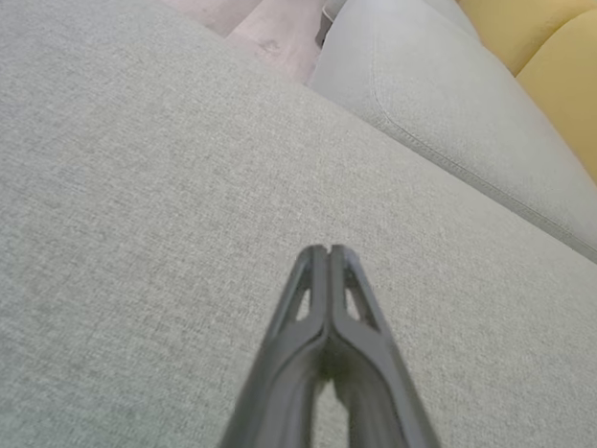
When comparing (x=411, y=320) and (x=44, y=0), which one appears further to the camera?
(x=44, y=0)

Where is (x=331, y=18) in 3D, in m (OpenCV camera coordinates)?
(0.119, -0.749, 1.697)

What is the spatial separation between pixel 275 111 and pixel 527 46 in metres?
1.562

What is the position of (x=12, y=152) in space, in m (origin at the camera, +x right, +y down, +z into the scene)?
(-0.113, -0.029, 0.190)

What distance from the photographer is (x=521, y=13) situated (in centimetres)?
168.7

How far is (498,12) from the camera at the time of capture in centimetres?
190.2

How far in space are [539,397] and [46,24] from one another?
34.1 cm

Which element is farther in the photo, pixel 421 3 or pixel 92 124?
pixel 421 3

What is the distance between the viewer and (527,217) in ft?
2.065

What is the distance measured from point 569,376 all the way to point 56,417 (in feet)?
0.862

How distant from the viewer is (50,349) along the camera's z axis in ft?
0.476

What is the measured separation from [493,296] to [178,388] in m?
0.205

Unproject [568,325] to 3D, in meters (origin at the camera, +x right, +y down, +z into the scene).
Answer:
(0.183, 0.069, 0.304)

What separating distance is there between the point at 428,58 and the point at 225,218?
0.715 metres

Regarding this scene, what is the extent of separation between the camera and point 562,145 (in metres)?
0.895

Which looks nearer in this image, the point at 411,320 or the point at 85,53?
the point at 411,320

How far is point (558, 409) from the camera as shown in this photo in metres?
0.235

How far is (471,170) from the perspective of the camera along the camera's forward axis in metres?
0.604

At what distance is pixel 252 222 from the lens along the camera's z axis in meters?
0.226

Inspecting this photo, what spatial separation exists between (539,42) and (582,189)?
1.040 meters

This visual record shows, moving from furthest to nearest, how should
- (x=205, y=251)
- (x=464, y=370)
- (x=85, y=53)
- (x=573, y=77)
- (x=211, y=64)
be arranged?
(x=573, y=77)
(x=211, y=64)
(x=85, y=53)
(x=464, y=370)
(x=205, y=251)

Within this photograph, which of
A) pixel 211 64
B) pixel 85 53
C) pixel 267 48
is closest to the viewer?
pixel 85 53

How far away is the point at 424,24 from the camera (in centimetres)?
104.8
